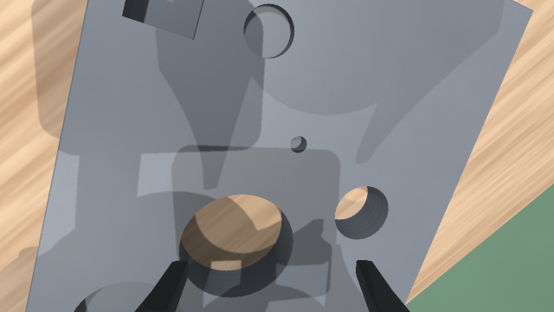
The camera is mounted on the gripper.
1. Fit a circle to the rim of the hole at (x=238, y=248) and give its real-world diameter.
44 millimeters
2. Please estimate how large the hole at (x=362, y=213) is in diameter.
23 millimeters
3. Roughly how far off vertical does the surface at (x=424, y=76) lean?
90 deg
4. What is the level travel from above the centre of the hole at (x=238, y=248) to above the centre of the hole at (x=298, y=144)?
46 millimeters
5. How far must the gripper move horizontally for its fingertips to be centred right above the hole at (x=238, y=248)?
14 millimeters
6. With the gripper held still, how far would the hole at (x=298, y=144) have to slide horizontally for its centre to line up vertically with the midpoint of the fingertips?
32 millimeters
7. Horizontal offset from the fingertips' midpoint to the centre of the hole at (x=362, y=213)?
45 millimeters
